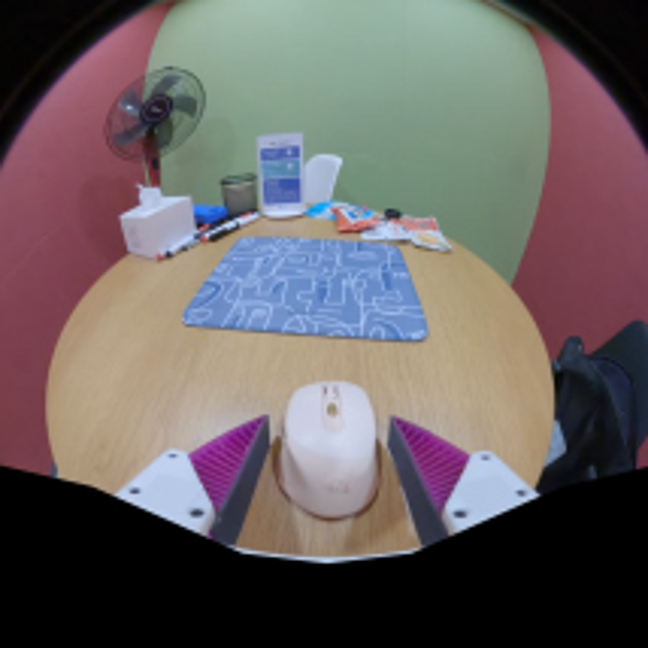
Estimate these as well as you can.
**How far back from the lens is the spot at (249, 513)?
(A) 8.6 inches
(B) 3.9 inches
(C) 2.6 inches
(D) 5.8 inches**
D

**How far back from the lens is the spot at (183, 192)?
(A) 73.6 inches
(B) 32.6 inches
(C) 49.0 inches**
C

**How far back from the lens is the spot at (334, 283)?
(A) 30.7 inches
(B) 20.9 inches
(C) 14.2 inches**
C

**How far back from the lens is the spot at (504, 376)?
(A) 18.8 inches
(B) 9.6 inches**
B

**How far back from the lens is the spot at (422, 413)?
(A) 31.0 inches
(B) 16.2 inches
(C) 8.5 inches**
C

